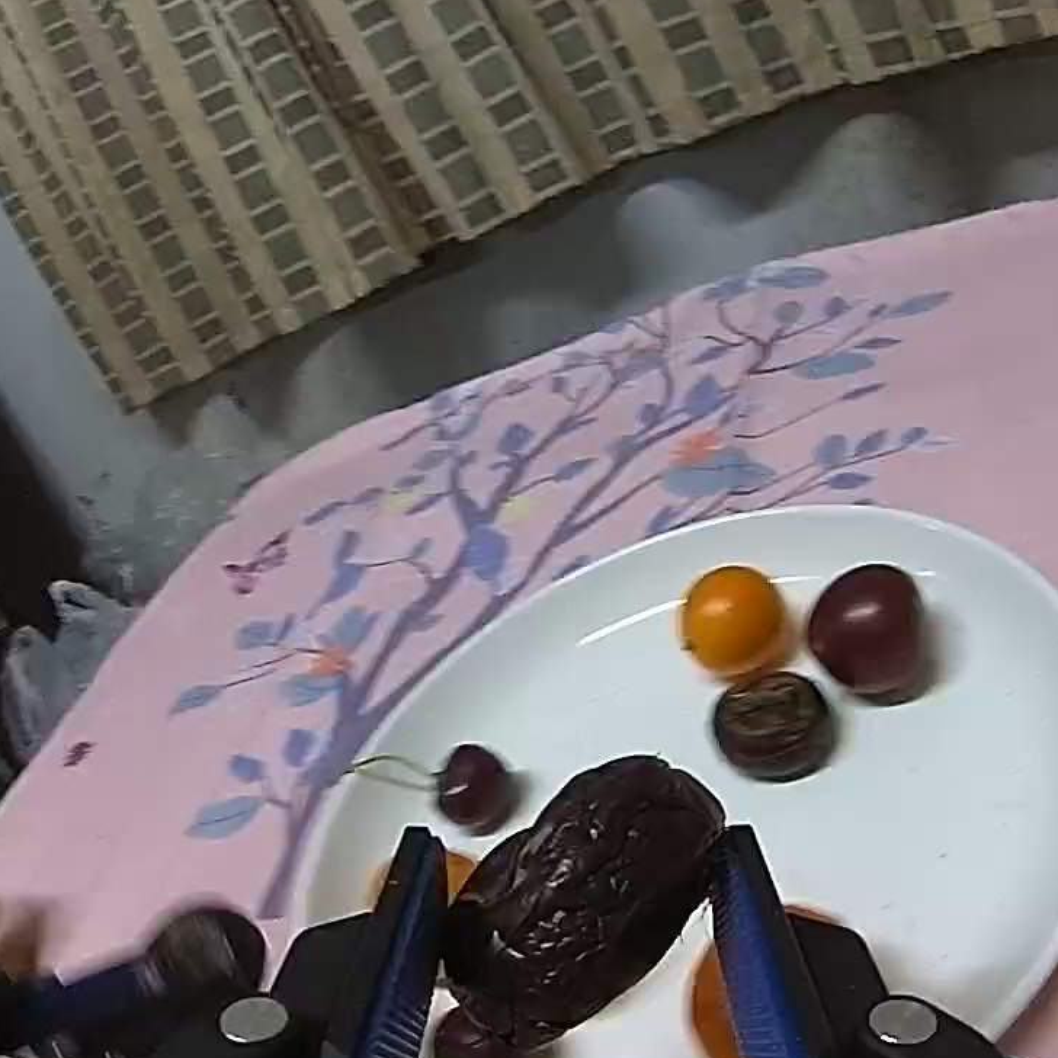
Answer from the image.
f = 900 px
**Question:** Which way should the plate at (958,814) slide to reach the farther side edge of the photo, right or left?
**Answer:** left

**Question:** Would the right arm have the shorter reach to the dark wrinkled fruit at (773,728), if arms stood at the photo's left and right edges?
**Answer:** yes

